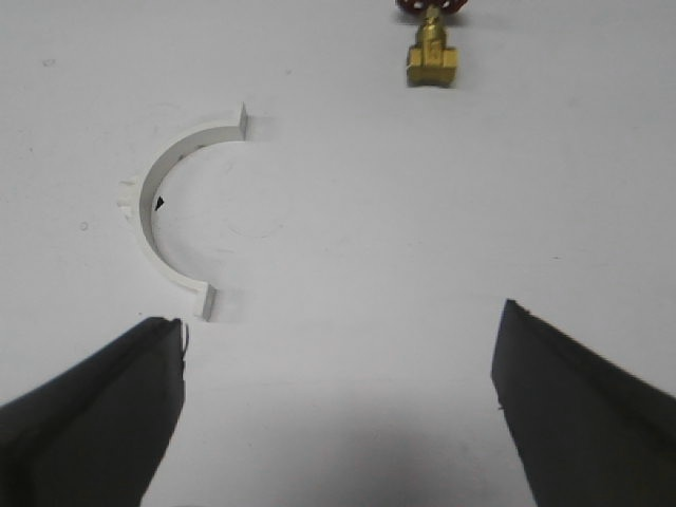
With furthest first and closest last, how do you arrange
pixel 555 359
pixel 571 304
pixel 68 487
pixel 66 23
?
1. pixel 66 23
2. pixel 571 304
3. pixel 555 359
4. pixel 68 487

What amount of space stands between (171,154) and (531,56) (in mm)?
278

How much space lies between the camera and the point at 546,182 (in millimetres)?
362

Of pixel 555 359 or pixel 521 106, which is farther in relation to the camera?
pixel 521 106

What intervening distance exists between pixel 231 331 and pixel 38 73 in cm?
25.0

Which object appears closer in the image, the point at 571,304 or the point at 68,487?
the point at 68,487

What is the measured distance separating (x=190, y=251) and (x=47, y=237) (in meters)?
0.097

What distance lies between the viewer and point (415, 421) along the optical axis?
1.018 ft

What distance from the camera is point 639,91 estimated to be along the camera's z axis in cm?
38.6

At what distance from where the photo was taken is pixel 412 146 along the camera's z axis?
1.223 ft

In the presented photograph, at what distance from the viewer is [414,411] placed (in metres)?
0.313

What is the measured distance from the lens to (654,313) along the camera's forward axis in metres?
0.328

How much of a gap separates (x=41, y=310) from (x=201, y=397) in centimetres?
11.9

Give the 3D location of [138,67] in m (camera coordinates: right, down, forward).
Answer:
(-0.152, -0.124, 0.396)

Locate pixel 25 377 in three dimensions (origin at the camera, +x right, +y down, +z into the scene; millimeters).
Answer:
(-192, 90, 320)

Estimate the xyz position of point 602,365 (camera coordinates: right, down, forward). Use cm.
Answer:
(4.4, 2.3, 8.7)

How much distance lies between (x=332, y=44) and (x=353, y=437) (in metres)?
0.283

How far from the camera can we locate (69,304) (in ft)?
1.101

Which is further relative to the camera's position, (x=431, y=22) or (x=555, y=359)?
(x=431, y=22)

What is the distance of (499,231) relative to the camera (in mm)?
350

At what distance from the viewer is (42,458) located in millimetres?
64

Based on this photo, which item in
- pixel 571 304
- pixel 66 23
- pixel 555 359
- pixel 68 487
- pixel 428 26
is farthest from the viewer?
pixel 66 23

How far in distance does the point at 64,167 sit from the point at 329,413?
249 mm
